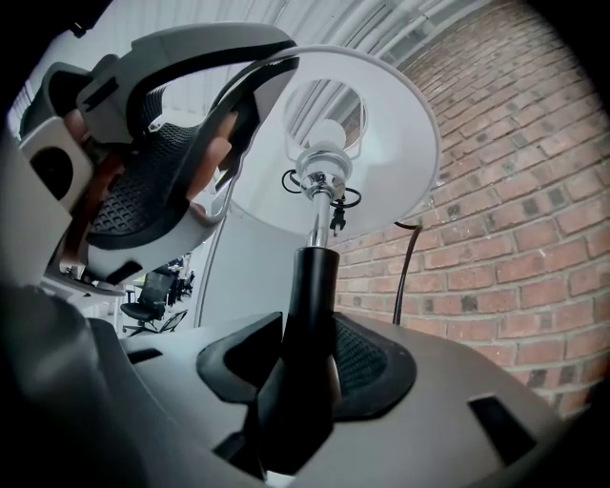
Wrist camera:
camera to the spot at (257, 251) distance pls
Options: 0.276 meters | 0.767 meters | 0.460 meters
0.767 meters
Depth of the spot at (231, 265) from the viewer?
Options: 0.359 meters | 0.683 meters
0.683 meters
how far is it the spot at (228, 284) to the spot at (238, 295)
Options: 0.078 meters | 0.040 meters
0.078 meters
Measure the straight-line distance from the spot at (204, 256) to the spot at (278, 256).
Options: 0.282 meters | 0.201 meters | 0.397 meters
0.397 meters
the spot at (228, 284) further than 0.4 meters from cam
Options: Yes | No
Yes
